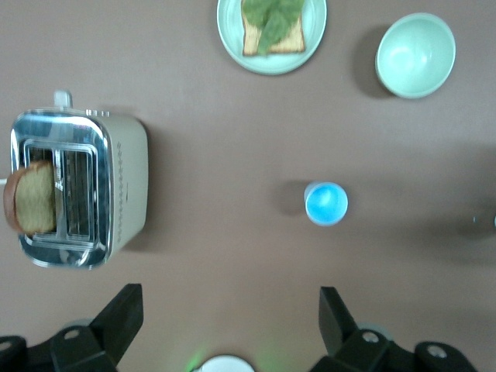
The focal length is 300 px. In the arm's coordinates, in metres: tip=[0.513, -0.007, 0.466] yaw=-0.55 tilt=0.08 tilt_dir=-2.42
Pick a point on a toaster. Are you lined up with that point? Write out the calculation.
Toaster: pixel (95, 149)
Spot straight below the gripper: (250, 182)
Gap right in the image ≈ -0.225 m
Gap up in the image ≈ 0.080 m
Image right, in the arm's axes = (cos(yaw), sin(yaw)) = (cos(-0.55), sin(-0.55)) = (0.853, -0.523)
Image up, in the arm's axes = (-sin(yaw), cos(yaw)) = (0.523, 0.853)
Move = gap right * image right + gap up * image up = -0.225 * (0.853, -0.523) + 0.080 * (0.523, 0.853) = (-0.150, 0.186) m
Target = tip + move = (0.513, -0.007) + (-0.150, 0.186) = (0.363, 0.179) m
Length of the move = sqrt((-0.150)^2 + 0.186^2) = 0.239 m
Lined up (within 0.02 m)? 0.239 >= 0.02, so no
